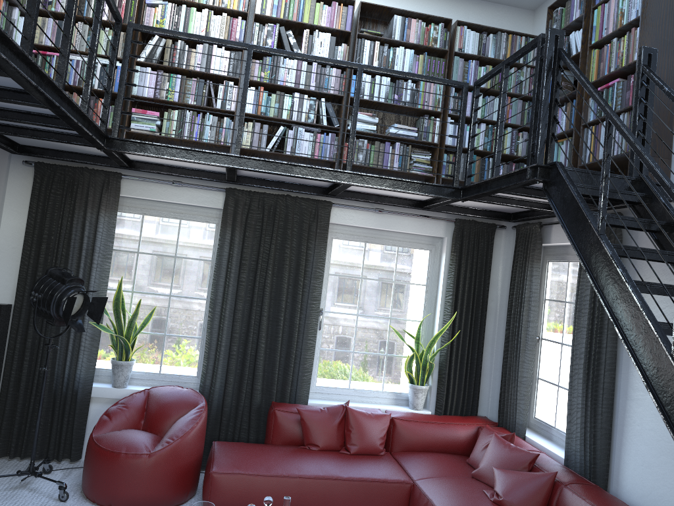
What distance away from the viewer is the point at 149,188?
500cm

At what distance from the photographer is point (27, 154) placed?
188 inches

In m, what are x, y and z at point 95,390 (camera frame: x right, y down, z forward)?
(-1.98, 1.32, 4.80)

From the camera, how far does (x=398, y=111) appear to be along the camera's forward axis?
5.30 meters

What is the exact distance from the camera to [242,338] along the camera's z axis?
500 cm

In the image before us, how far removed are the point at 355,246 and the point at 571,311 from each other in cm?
194

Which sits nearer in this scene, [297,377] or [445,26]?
[297,377]

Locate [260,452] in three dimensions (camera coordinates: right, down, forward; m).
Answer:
(-0.57, 1.66, 4.34)

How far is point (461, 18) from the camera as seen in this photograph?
5593 mm

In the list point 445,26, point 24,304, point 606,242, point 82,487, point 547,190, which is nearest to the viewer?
point 606,242

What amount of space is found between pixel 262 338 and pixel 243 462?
1.12m

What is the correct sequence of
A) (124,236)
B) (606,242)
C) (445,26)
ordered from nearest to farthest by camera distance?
(606,242) < (124,236) < (445,26)

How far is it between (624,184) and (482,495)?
2.21 m

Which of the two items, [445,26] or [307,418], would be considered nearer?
[307,418]

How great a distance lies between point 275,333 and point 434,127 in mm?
2296

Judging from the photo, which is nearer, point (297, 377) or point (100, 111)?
point (100, 111)

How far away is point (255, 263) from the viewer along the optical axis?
5.05 meters

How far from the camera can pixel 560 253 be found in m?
4.97

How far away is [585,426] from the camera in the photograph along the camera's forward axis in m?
3.97

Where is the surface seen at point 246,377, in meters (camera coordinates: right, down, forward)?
(-0.77, 1.25, 4.94)

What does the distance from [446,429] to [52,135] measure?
382 cm

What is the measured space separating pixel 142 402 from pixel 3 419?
1100mm

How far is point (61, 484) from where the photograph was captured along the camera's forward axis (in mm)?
3985
